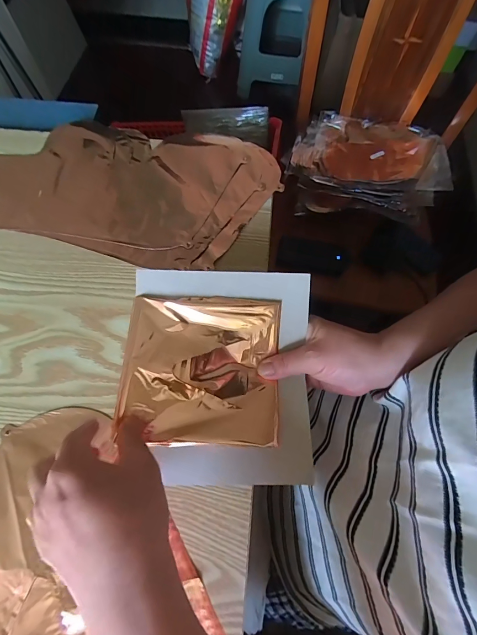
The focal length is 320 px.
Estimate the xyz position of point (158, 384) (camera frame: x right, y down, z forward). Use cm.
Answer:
(-7.2, 6.0, 28.5)

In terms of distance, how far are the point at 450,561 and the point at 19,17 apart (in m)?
2.359

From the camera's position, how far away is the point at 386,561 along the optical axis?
21.8 centimetres

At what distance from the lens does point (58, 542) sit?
18.3 centimetres

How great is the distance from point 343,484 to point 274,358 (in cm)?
13.2

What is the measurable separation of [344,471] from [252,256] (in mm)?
247

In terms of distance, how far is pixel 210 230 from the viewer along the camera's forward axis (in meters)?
0.392

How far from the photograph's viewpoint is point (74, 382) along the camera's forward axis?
1.077 feet

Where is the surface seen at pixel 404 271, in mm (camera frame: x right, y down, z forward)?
(391, -109, 749)

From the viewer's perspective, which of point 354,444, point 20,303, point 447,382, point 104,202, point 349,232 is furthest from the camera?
point 349,232

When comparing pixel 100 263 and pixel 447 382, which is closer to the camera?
pixel 447 382

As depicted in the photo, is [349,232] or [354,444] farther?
[349,232]

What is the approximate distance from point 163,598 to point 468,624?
15.3 cm

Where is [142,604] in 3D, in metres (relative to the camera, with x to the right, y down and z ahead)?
(-0.047, 0.140, 0.154)

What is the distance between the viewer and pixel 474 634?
0.504 ft

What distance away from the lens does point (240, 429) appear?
287 millimetres

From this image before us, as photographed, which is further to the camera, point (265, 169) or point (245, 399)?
point (265, 169)

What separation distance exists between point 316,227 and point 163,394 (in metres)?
0.611

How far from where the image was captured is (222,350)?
29.9 cm

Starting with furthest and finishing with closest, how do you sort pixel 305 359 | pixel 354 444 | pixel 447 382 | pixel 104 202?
pixel 104 202, pixel 354 444, pixel 305 359, pixel 447 382

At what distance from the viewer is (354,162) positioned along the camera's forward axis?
747 mm

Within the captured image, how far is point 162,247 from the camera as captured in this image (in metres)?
0.384

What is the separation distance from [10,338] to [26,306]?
0.039m
